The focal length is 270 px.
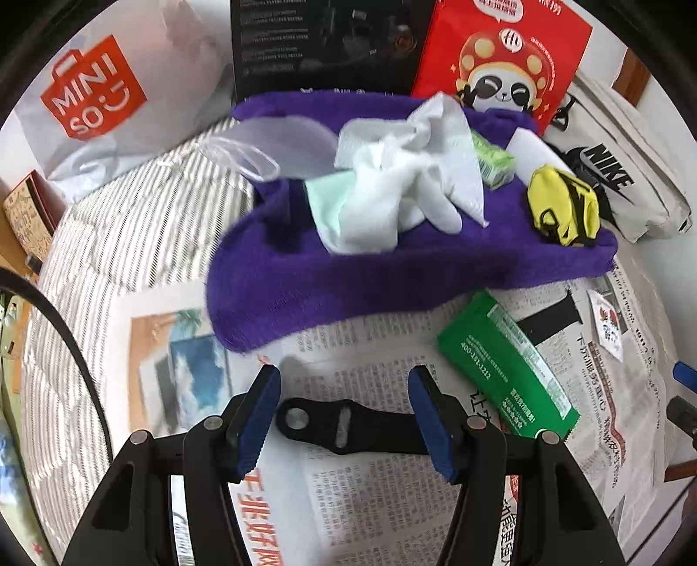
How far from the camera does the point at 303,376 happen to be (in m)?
0.130

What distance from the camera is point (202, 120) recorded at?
8.28 inches

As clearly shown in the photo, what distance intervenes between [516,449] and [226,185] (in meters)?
0.240

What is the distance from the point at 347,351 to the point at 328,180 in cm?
10.6

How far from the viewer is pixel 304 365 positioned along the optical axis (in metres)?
0.133

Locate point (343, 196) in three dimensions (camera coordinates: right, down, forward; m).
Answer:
(-0.001, -0.065, 0.154)

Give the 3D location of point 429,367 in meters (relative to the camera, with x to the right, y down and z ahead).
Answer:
(0.047, 0.035, 0.138)

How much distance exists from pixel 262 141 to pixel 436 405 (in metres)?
0.176

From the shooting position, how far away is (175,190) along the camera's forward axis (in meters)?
0.180

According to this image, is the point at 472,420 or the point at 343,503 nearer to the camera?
the point at 472,420

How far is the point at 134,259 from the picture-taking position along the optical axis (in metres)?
0.150

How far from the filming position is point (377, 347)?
14.1 centimetres

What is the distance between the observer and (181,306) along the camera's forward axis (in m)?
0.139

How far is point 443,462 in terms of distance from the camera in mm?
66

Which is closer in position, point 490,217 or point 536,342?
point 536,342

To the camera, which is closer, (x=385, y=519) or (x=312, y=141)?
(x=385, y=519)

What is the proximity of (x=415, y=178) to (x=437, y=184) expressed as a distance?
20 mm

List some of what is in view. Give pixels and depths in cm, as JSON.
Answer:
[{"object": "small green box", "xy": [494, 163], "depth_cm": 18.7}, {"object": "yellow pouch", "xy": [562, 209], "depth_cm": 15.4}, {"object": "black strap", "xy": [348, 428], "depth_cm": 12.1}, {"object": "newspaper", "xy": [370, 500], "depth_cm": 10.5}]
